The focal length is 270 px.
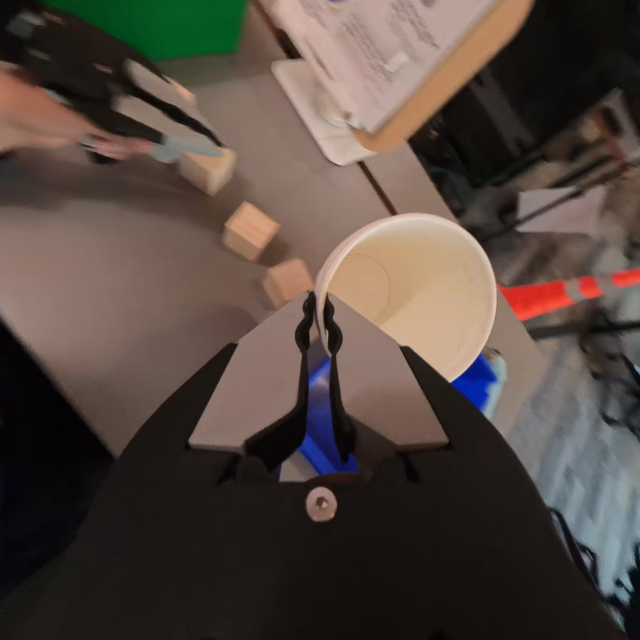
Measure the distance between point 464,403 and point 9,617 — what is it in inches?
23.85

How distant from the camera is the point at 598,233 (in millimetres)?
2872

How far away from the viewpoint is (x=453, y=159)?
4.621ft

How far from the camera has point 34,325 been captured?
293 millimetres

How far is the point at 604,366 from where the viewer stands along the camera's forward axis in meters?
2.337

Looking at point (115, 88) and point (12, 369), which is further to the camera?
point (12, 369)

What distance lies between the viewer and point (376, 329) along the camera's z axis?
10.4cm

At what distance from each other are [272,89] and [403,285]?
0.538 metres

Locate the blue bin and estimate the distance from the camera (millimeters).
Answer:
(474, 377), 457 millimeters

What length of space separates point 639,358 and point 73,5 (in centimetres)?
422.9

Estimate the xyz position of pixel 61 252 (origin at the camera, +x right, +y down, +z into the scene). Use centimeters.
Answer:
(-30.5, -8.0, 31.7)

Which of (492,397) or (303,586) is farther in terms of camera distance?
(492,397)

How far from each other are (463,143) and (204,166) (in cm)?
148.1

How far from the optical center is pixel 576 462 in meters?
1.883

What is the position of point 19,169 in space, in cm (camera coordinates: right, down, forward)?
(-35.5, -17.7, 31.7)

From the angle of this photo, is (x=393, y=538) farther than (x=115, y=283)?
No

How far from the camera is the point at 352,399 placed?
75 mm

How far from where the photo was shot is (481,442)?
0.065m
